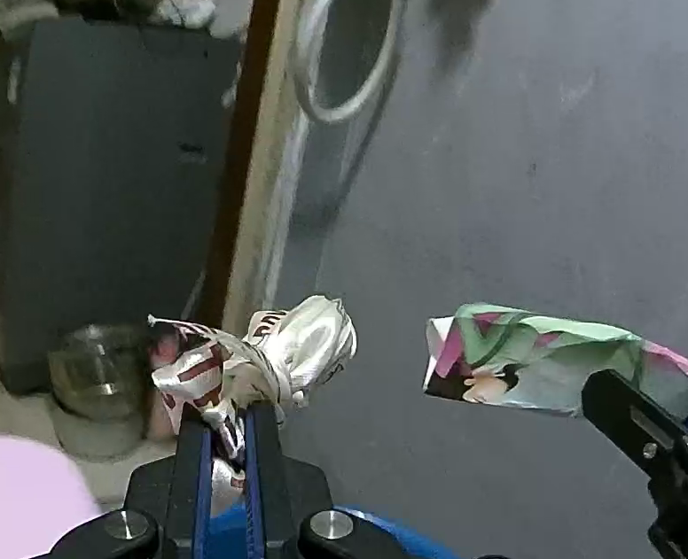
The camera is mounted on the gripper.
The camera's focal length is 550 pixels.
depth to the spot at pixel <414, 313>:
825 millimeters
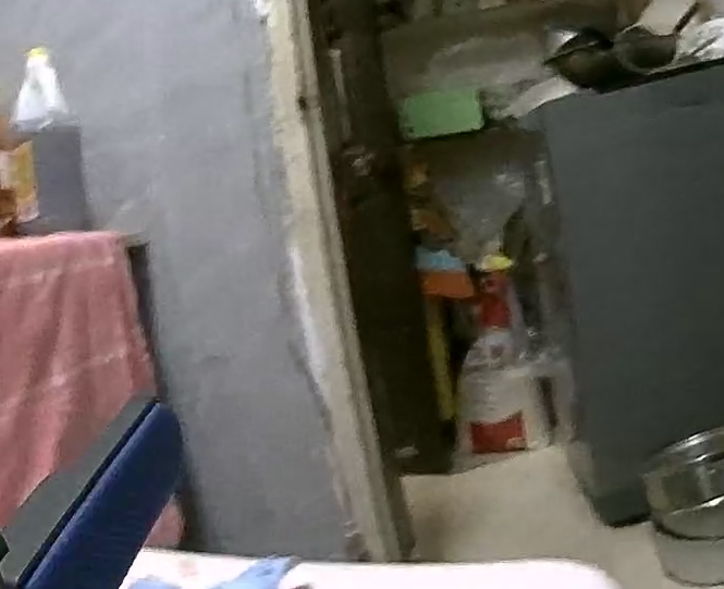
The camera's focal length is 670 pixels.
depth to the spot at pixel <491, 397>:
1748 millimeters
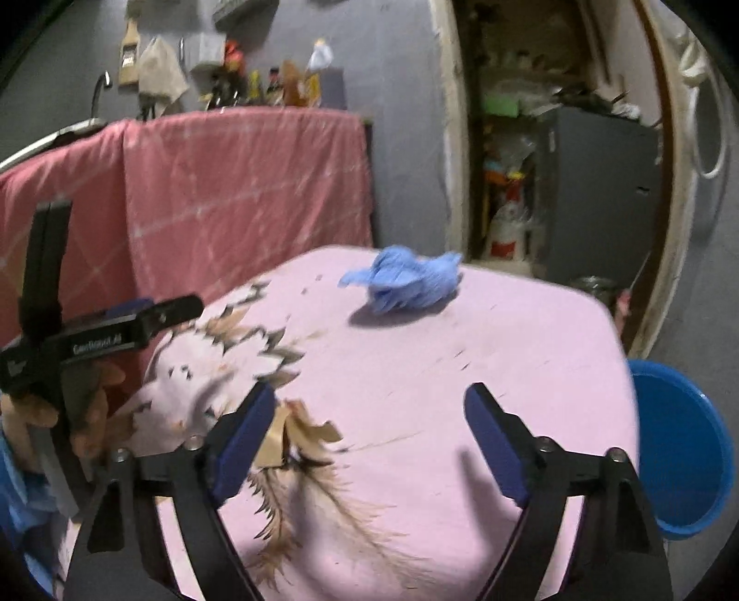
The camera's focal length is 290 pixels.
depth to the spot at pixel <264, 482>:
138 millimeters
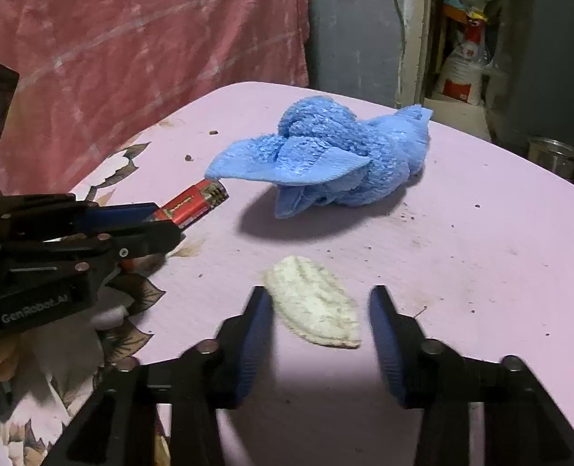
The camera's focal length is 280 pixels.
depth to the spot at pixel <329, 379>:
104 millimeters
